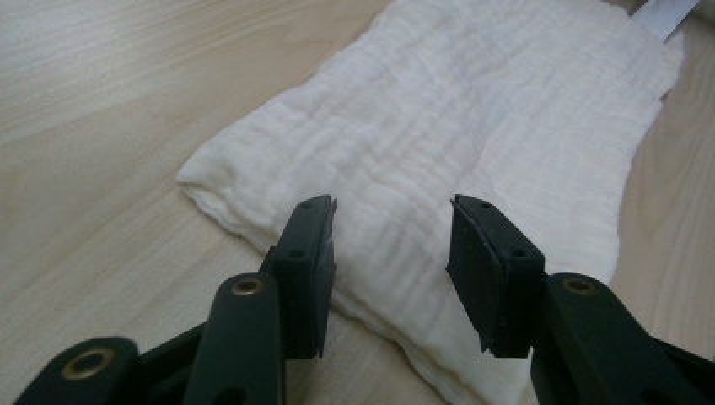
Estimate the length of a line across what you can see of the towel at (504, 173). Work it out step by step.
Physical size ≈ 13.4 cm
Opposite edges: (344, 49), (616, 260)
Apparent size = √((616 − 344)² + (260 − 49)²) = 344 px
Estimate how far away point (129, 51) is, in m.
0.145
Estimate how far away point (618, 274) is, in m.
0.139
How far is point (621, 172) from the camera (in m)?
0.170
